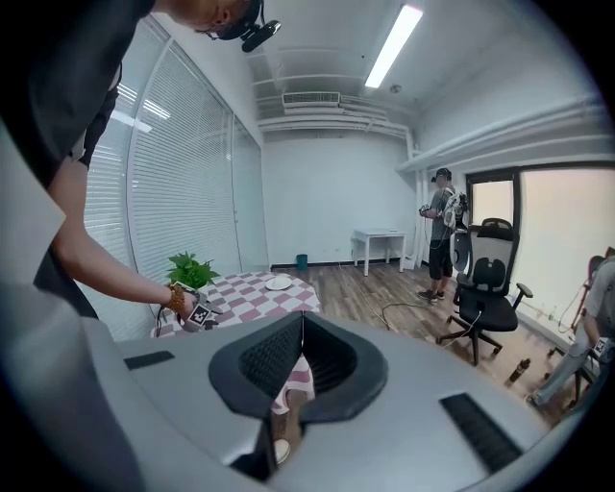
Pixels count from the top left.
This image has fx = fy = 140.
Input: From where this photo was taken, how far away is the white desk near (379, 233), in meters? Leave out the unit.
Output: 2.40
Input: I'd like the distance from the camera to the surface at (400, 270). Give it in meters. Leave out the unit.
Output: 2.50
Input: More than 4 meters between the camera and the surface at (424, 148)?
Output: No.
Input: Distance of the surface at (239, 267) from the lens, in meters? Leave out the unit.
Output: 1.60
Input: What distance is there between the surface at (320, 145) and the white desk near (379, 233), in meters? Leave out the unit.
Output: 2.07
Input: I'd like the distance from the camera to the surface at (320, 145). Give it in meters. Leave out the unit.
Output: 2.63
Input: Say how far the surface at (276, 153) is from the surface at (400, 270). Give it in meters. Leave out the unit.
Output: 3.38
